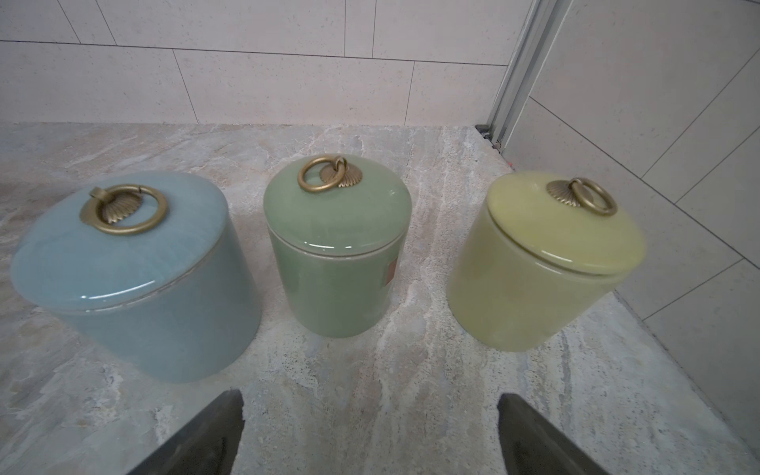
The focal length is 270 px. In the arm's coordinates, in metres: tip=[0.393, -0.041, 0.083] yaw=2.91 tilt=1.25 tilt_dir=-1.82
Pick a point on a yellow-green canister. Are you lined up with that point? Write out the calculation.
Yellow-green canister: at (555, 244)
Spot straight below the gripper: (363, 448)
Offset right in the picture ≈ 0.087 m
Offset up in the picture ≈ 0.061 m
Picture right, in the arm's axes = (cos(yaw), sin(yaw)) = (cos(2.91), sin(2.91)) = (-0.973, 0.230)
Picture up, in the arm's axes = (-sin(yaw), cos(yaw)) = (-0.230, -0.973)
Move = offset right × picture right + offset up × picture up = 0.087 × (-0.973, 0.230) + 0.061 × (-0.230, -0.973) = (-0.099, -0.039) m
New position = tip + move = (0.393, -0.041) + (-0.099, -0.039) = (0.294, -0.080) m
Distance to move = √((-0.099)² + (-0.039)²) = 0.106 m
Lined up (within 0.02 m)? 0.106 ≥ 0.02, so no
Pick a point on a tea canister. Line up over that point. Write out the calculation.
Tea canister: at (130, 261)
Spot straight below the gripper: (363, 448)
Offset right in the picture ≈ -0.094 m
Offset up in the picture ≈ 0.037 m
Picture right, in the arm's axes = (cos(yaw), sin(yaw)) = (cos(2.91), sin(2.91)) = (-0.973, 0.230)
Picture up, in the arm's axes = (-sin(yaw), cos(yaw)) = (-0.230, -0.973)
Move = offset right × picture right + offset up × picture up = -0.094 × (-0.973, 0.230) + 0.037 × (-0.230, -0.973) = (0.083, -0.058) m
New position = tip + move = (0.393, -0.041) + (0.083, -0.058) = (0.476, -0.099) m
Distance to move = √(0.083² + (-0.058)²) = 0.101 m
Lined up to begin with (within 0.02 m)? 0.101 ≥ 0.02, so no
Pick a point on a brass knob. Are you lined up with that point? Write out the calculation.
Brass knob: at (114, 202)
Spot straight below the gripper: (363, 448)
Offset right in the picture ≈ -0.114 m
Offset up in the picture ≈ 0.064 m
Picture right, in the arm's axes = (cos(yaw), sin(yaw)) = (cos(2.91), sin(2.91)) = (-0.973, 0.230)
Picture up, in the arm's axes = (-sin(yaw), cos(yaw)) = (-0.230, -0.973)
Move = offset right × picture right + offset up × picture up = -0.114 × (-0.973, 0.230) + 0.064 × (-0.230, -0.973) = (0.096, -0.088) m
New position = tip + move = (0.393, -0.041) + (0.096, -0.088) = (0.489, -0.129) m
Distance to move = √(0.096² + (-0.088)²) = 0.130 m
Lined up (within 0.02 m)? 0.130 ≥ 0.02, so no
